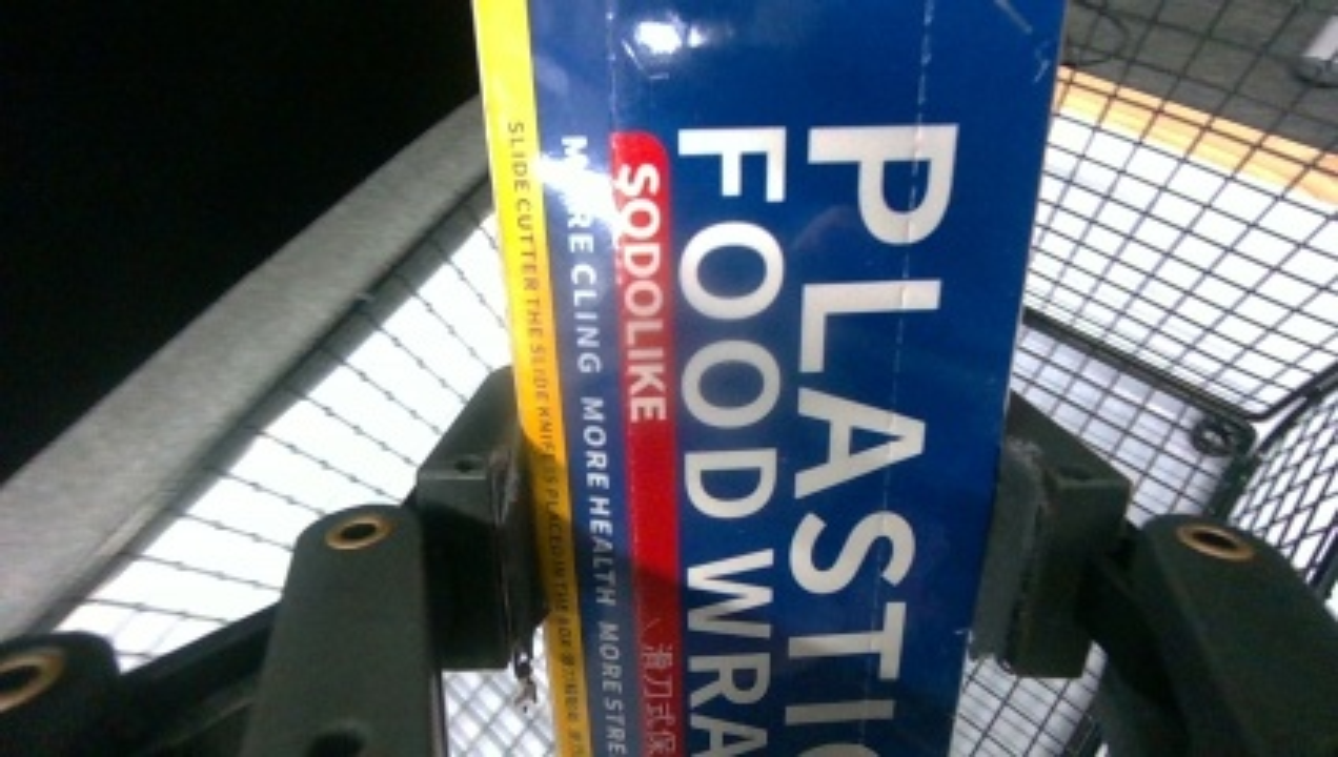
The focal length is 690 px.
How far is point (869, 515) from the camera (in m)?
0.069
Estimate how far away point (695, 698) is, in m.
0.075
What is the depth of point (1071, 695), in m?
0.234
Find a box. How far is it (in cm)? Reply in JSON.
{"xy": [768, 156], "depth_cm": 5.8}
